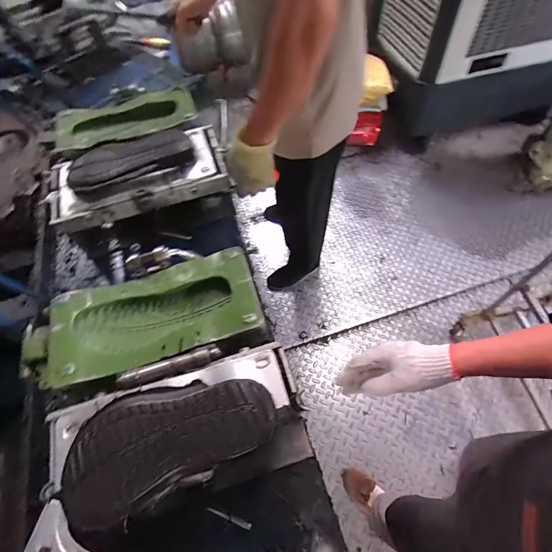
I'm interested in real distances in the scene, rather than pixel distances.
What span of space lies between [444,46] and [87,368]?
5.346ft

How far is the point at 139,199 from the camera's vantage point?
71.7cm

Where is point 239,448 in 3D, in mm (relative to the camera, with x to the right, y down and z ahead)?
(-47, 224, 427)

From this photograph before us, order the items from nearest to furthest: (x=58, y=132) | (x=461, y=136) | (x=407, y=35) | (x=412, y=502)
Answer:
1. (x=412, y=502)
2. (x=58, y=132)
3. (x=407, y=35)
4. (x=461, y=136)

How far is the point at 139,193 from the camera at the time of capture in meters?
0.70

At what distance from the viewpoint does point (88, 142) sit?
2.583ft

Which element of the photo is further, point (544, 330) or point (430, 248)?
point (430, 248)

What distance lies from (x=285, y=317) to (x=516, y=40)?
5.144 ft

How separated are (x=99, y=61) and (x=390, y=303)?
1509mm

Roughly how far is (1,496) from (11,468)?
3.28 inches

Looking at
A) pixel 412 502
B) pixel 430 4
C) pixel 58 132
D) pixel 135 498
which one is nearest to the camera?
pixel 135 498

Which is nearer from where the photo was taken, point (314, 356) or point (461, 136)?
point (314, 356)

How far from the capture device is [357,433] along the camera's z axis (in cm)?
115.8

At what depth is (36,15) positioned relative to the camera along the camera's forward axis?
1157 mm

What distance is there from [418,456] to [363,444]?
18.5 centimetres

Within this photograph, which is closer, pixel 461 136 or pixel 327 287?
pixel 327 287

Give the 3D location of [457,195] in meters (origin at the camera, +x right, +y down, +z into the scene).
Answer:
(0.931, -0.412, 1.689)

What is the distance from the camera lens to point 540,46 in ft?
4.94

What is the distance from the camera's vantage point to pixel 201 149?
0.77 m

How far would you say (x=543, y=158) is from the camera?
157.7 cm

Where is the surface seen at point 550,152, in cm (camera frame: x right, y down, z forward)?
(129.8, -58.2, 155.4)

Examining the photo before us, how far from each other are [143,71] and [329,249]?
41.08 inches

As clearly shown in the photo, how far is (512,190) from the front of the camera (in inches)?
65.84
